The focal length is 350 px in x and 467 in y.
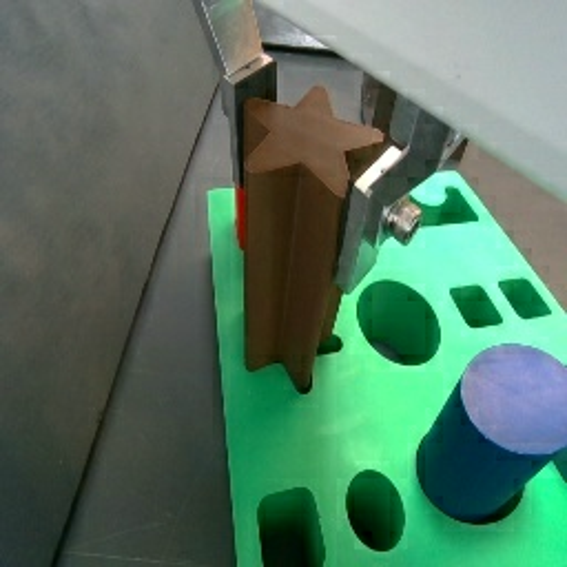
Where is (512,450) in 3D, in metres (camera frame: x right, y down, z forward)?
(0.084, 0.044, 0.122)

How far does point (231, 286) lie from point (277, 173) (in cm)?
11.4

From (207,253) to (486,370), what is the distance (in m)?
0.234

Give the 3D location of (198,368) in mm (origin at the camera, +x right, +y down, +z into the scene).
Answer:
(-57, 45, 250)

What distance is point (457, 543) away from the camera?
151mm

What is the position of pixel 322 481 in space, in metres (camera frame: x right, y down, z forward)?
(0.021, 0.069, 0.163)

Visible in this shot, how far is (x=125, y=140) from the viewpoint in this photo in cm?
30.9

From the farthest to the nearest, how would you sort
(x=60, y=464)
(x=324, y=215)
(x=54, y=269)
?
(x=54, y=269)
(x=60, y=464)
(x=324, y=215)

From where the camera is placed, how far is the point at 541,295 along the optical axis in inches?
9.36

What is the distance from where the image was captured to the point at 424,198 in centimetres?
29.2

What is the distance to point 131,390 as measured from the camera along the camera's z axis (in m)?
0.237

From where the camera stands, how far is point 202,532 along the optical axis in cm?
19.4

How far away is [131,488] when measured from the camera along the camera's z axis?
204 millimetres

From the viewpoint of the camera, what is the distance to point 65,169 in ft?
0.825

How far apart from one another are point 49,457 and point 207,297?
0.440 feet

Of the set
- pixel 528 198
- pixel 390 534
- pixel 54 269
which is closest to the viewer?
pixel 390 534

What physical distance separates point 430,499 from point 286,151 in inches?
5.28

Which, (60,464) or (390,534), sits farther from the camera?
(60,464)

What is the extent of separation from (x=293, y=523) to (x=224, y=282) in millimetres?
114

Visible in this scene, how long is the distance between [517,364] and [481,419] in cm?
3.0

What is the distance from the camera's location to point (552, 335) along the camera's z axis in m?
0.219

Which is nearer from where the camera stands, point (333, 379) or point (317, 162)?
point (317, 162)

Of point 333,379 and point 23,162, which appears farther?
point 23,162
